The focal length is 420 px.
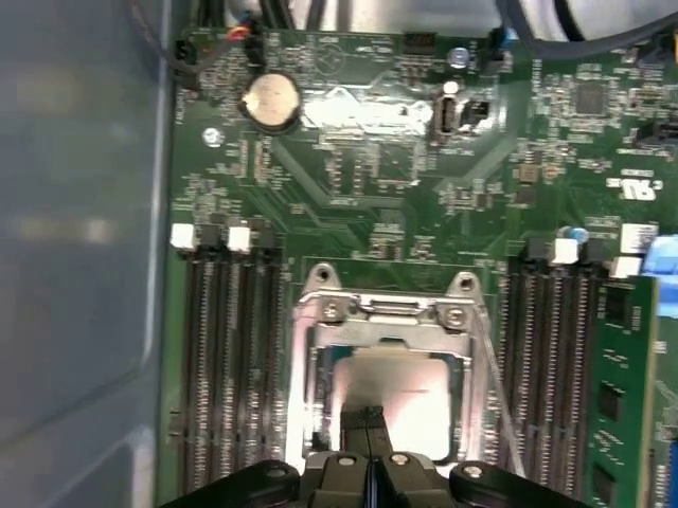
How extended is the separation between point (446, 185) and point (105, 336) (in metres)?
0.13

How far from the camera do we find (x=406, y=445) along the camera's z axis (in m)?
0.16

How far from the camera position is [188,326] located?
0.542 ft

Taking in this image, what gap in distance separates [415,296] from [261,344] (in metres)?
0.06

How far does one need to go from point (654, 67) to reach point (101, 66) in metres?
0.20

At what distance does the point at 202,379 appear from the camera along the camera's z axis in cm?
16.6

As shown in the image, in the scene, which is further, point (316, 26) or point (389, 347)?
point (316, 26)

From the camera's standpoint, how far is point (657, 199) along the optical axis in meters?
0.16

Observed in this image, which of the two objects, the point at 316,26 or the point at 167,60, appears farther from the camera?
the point at 316,26

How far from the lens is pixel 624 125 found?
161 millimetres

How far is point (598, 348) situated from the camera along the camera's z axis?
0.505ft

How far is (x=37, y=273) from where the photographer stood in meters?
0.10

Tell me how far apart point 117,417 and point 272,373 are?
5.5 centimetres

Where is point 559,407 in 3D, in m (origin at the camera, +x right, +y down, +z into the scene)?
(0.086, 0.057, 0.160)

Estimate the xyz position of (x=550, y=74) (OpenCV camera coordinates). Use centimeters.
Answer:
(8.3, -7.2, 16.2)

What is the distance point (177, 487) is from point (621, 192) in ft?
0.69

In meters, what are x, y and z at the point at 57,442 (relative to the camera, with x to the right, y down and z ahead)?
(-0.075, 0.050, 0.112)

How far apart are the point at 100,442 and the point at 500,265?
15.3 cm

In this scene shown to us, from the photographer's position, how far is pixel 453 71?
0.534 feet

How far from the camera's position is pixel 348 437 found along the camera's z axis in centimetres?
13.6

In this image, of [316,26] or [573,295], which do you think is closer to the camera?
[573,295]
